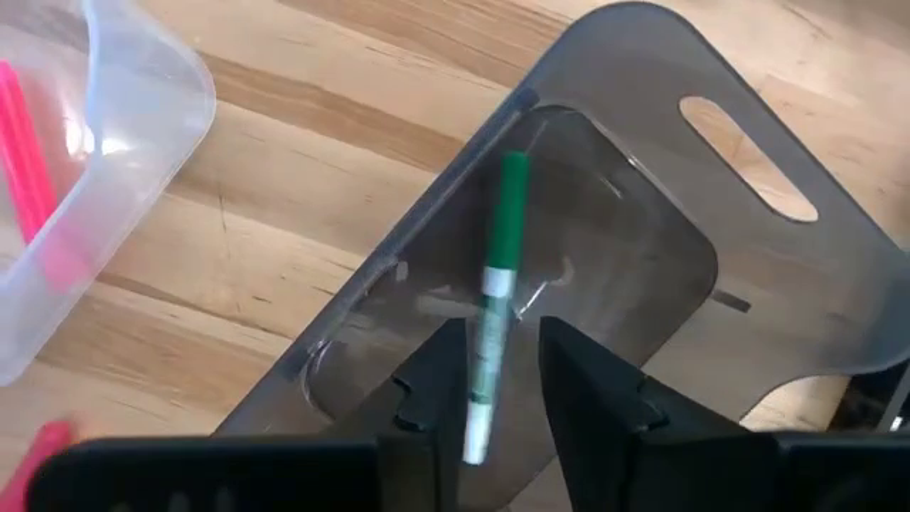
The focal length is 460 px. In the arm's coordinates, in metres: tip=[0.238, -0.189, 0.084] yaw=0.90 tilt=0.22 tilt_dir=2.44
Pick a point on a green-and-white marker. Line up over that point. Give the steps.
Green-and-white marker: pixel (492, 307)
Going straight down, the gripper lands at: (486, 274)
Offset right in the picture ≈ 0.003 m
Offset up in the picture ≈ -0.014 m
Picture right, in the arm's axes = (cos(yaw), sin(yaw)) = (cos(0.90), sin(0.90)) = (0.622, 0.783)
Picture up, in the arm's axes = (-sin(yaw), cos(yaw)) = (-0.783, 0.622)
Move = offset right · picture right + offset up · picture up = 0.003 · (0.622, 0.783) + (-0.014) · (-0.783, 0.622) = (0.013, -0.006) m
Goal = tip + move = (0.238, -0.189) + (0.013, -0.006) = (0.251, -0.195) m
Distance to move = √(0.013² + (-0.006)²) = 0.014 m
Lined up already (within 0.02 m)? 0.014 < 0.02, so yes
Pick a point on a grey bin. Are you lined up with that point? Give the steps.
Grey bin: pixel (626, 255)
Going straight down, the gripper lands at: (486, 274)
Offset right in the picture ≈ 0.063 m
Offset up in the picture ≈ 0.006 m
Picture right, in the arm's axes = (cos(yaw), sin(yaw)) = (cos(0.90), sin(0.90)) = (0.622, 0.783)
Picture up, in the arm's axes = (-sin(yaw), cos(yaw)) = (-0.783, 0.622)
Move = offset right · picture right + offset up · picture up = 0.063 · (0.622, 0.783) + 0.006 · (-0.783, 0.622) = (0.034, 0.053) m
Goal = tip + move = (0.238, -0.189) + (0.034, 0.053) = (0.272, -0.136) m
Distance to move = √(0.034² + 0.053²) = 0.063 m
Lined up (within 0.02 m)? 0.063 ≥ 0.02, so no
